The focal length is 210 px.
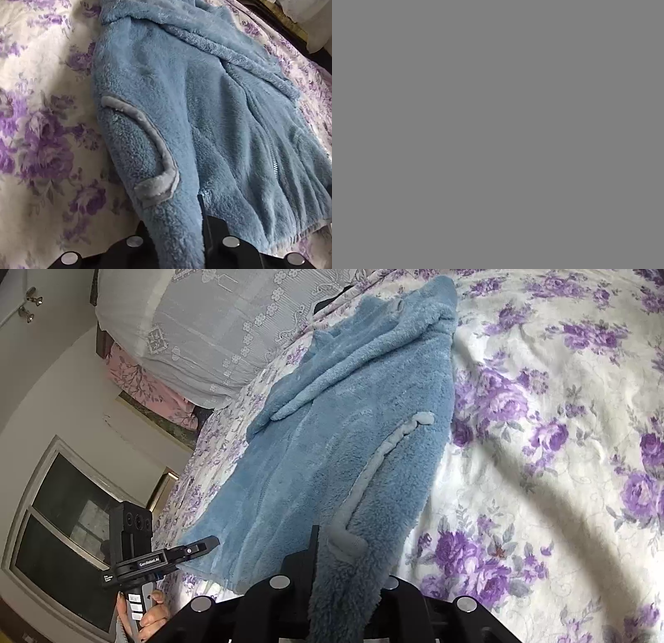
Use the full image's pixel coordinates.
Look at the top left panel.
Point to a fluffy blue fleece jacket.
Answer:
(184, 104)

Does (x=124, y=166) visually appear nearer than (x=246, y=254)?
No

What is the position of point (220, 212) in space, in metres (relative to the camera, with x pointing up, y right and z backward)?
(-0.051, 0.036, -0.128)

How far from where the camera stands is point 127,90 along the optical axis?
12.6 centimetres

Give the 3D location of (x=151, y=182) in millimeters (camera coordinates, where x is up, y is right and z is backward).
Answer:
(-22, -7, -94)

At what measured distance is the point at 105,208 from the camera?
0.111 m

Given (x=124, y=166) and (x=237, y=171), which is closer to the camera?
(x=124, y=166)

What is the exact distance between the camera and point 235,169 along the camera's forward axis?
16.0 cm

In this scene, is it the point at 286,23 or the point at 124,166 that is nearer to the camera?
the point at 124,166

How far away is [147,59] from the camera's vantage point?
0.537 ft

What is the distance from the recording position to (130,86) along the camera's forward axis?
130 mm

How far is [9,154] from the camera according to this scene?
3.51 inches

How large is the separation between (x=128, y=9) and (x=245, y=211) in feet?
0.696

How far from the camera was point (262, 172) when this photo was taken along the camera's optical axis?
169 millimetres

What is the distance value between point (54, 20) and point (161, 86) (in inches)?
4.90

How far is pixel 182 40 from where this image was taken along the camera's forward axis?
227 mm

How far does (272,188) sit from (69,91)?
0.595ft

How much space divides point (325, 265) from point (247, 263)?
226 mm
